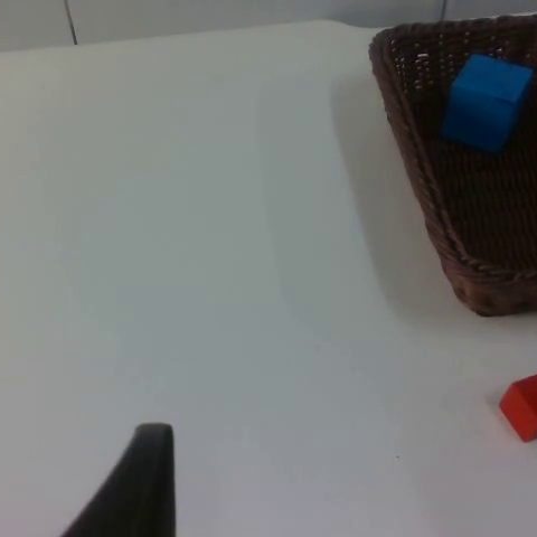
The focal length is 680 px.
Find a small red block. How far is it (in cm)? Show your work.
Pixel: (521, 403)
Endpoints: (523, 379), (523, 440)
Size in the image = 440 − 379 = 61 px
True size ≈ 3.7 cm
Distance = focal length × true size / size in the image = 680 × 3.7 / 61 = 41.2 cm
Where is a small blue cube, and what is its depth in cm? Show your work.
Pixel: (487, 95)
Endpoints: (471, 146), (498, 61)
Size in the image = √((498 − 471)² + (146 − 61)²) = 89 px
True size ≈ 6.8 cm
Distance = focal length × true size / size in the image = 680 × 6.8 / 89 = 52.0 cm
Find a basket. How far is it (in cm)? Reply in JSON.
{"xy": [482, 200], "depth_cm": 53.4}
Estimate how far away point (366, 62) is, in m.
0.686
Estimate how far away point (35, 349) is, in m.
0.488
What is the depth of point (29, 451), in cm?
43.7
